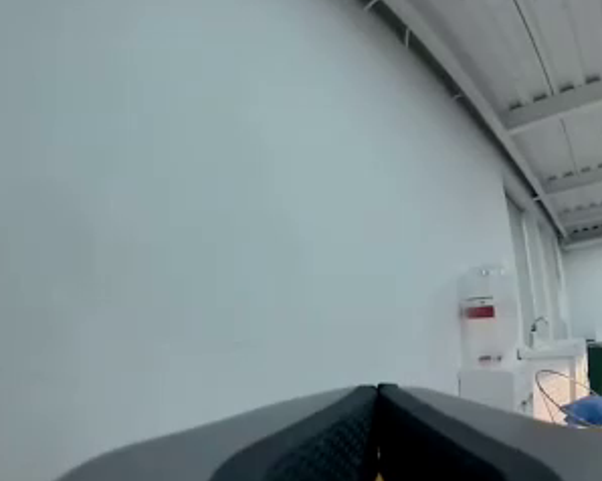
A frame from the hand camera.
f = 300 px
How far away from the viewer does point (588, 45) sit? Roughly 135.4 cm from the viewpoint.
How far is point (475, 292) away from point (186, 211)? Approximately 132.3 cm.
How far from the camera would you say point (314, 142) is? Estimated at 96.7 cm.
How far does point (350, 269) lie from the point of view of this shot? Approximately 95.0 cm.
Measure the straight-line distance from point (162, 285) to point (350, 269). They're about 55.3 cm apart.
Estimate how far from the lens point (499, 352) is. It's about 116.1 cm away.
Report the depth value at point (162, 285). About 60.3 cm.
